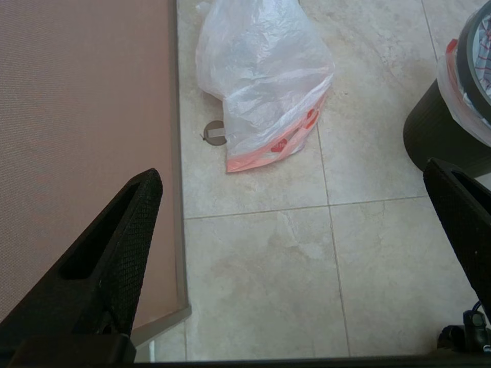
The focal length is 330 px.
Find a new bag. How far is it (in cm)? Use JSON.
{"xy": [266, 76], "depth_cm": 63.2}
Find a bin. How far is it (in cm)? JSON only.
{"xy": [431, 135], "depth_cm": 60.6}
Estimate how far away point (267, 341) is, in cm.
61.4
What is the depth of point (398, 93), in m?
0.763
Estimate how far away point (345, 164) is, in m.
0.712
